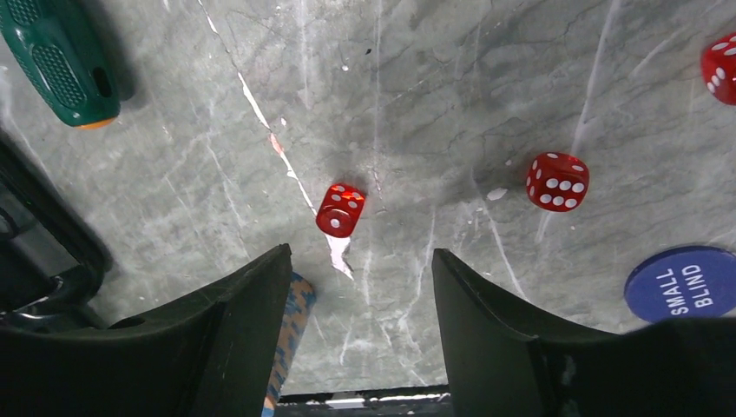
Input: Point (150, 245) — depth in mm? No need to be exact. Use a full sentence.
Output: The estimated depth of point (150, 245) from the camera is 219 millimetres.
Input: What's the camera's distance to the red die at (340, 209) in mm? No need to be exact. Use a full sentence.
Output: The depth at the red die at (340, 209) is 161 millimetres.
Input: Which is nearer to us in this shot, point (463, 354) or point (493, 180)? Use a full sentence.
Output: The nearer to the camera, of point (463, 354) and point (493, 180), is point (463, 354).
Input: How much distance lies between point (488, 317) and point (584, 172), point to point in mm? No need to be exact. Use a full sentence.
Output: Between point (488, 317) and point (584, 172), the distance is 88 millimetres.
